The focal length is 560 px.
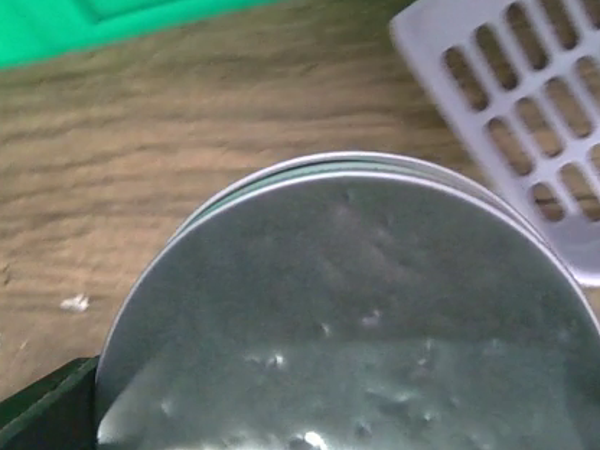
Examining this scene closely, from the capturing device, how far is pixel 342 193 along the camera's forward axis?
78 mm

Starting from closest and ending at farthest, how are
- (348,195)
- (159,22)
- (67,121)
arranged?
(348,195)
(159,22)
(67,121)

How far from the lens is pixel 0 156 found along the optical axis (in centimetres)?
21.2

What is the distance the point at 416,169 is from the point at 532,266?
22mm

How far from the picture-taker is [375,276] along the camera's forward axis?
0.080m

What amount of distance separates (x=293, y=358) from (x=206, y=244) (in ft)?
0.067

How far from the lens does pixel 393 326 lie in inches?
3.17

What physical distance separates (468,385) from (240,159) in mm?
129

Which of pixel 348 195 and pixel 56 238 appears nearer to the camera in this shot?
pixel 348 195

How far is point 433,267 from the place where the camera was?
0.258ft

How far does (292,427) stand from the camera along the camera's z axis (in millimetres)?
84

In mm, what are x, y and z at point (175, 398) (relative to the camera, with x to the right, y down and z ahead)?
(-18, 25, 86)

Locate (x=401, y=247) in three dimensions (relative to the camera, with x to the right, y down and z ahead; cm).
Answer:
(1.4, 0.3, 7.9)

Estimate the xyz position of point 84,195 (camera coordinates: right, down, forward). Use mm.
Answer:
(-77, -11, 208)

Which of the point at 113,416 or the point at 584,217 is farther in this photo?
the point at 584,217

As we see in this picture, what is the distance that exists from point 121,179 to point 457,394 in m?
0.155

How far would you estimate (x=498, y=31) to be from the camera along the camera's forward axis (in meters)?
0.164

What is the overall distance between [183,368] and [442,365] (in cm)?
3.7

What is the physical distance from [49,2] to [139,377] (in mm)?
112

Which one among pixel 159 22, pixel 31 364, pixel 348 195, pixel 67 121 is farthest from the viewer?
pixel 31 364

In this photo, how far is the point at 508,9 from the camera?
0.164 meters

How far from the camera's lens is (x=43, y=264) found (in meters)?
0.216

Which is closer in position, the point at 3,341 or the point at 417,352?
the point at 417,352
